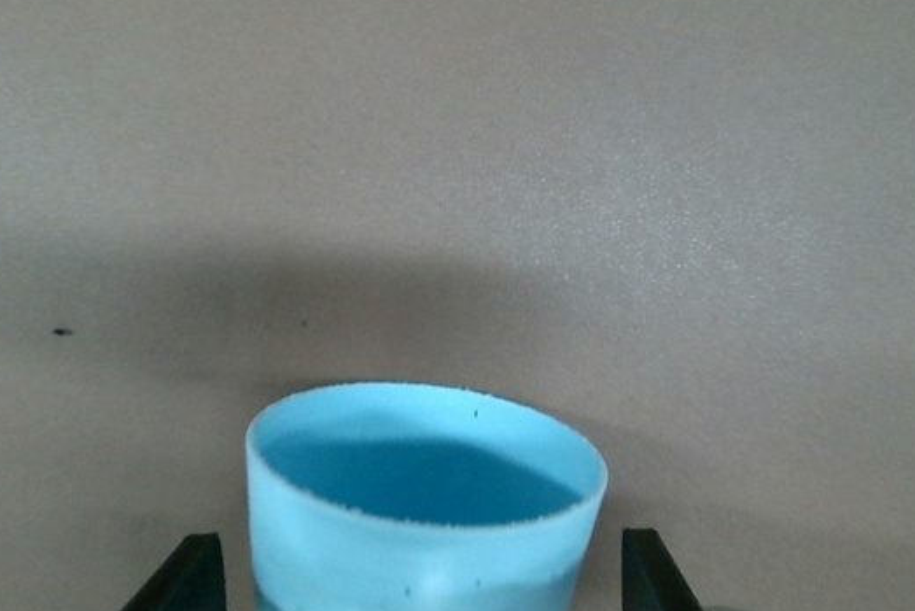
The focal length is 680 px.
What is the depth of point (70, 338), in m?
0.175
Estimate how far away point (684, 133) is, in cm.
17.1
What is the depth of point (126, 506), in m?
0.177
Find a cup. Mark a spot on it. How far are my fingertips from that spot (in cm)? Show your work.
Where the fingertips would meet: at (423, 545), depth: about 16.4 cm
Cup: at (420, 576), depth: about 11.7 cm
Ahead = object depth - fingertip depth = 11.7 - 16.4 = -4.7 cm
Right of the fingertips: about 0.3 cm
Down from the fingertips: about -1.2 cm
Distance = sqrt(ahead^2 + right^2 + down^2) = sqrt((-4.7)^2 + 0.3^2 + (-1.2)^2) = 4.9 cm
